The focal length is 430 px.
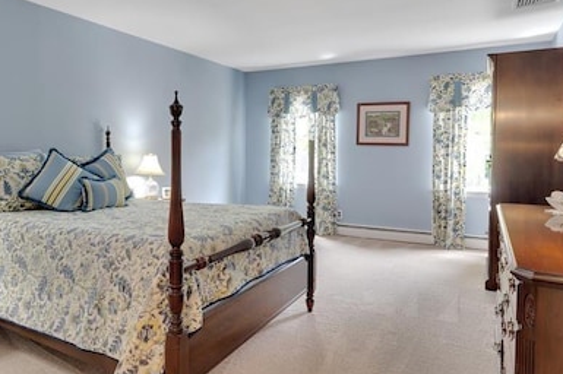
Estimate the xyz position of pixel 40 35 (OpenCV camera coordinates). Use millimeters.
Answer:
(-2175, -1364, 3581)

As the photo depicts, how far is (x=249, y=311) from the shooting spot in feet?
9.01

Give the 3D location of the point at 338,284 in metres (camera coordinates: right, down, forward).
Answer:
(0.51, 0.90, 4.21)

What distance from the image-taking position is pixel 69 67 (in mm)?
3894

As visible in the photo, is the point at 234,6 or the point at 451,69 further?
the point at 451,69

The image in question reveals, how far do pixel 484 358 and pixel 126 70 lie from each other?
4.13 metres

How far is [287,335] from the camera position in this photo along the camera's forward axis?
3.05m

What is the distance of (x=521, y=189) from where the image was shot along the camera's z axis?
3966mm

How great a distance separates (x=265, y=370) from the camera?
2564mm

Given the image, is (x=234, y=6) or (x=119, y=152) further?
(x=119, y=152)

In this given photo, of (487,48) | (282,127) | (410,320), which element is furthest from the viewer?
(282,127)

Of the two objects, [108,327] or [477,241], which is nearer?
[108,327]

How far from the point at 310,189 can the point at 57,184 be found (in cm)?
190

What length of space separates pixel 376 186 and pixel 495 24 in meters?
2.53

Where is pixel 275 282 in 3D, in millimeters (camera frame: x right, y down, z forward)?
(-56, 665, 3084)

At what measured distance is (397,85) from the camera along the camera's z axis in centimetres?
605

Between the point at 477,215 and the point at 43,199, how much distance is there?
5.09 meters

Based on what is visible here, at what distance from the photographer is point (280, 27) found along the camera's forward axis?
4.38m

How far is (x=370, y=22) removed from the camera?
433 centimetres

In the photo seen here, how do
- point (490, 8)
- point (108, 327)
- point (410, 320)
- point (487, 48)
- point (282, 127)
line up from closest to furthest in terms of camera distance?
point (108, 327)
point (410, 320)
point (490, 8)
point (487, 48)
point (282, 127)

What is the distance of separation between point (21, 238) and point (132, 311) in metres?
1.02

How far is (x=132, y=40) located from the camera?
4.62m

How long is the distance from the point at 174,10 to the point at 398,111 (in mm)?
3471
